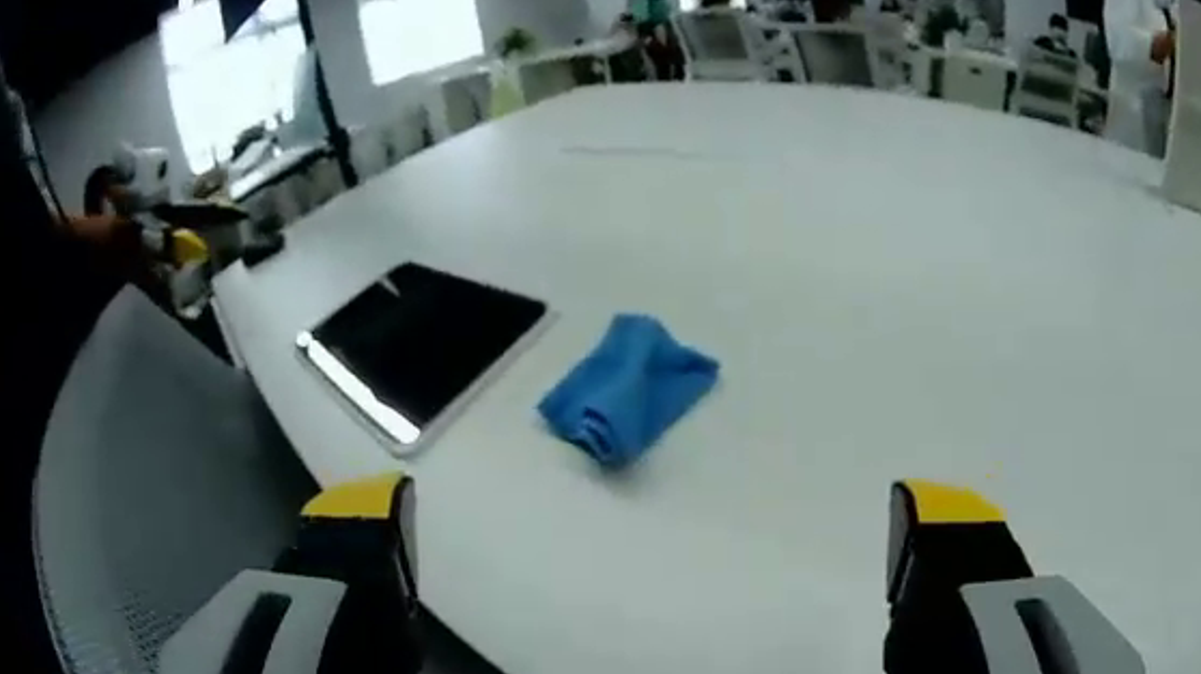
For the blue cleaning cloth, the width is 59 millimeters.
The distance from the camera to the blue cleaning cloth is 223 millimeters.
